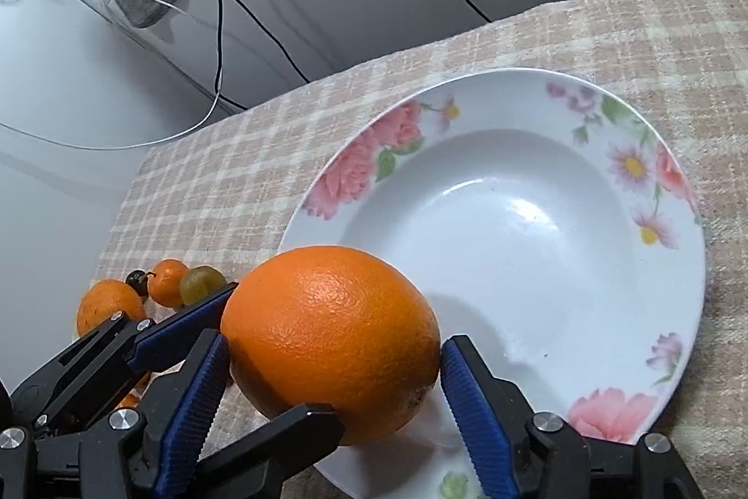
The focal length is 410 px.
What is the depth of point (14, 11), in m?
0.38
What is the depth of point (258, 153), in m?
0.33
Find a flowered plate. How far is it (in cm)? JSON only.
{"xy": [538, 210], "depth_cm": 15.1}
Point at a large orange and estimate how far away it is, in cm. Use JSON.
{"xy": [325, 324], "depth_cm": 10.5}
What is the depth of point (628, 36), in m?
0.15
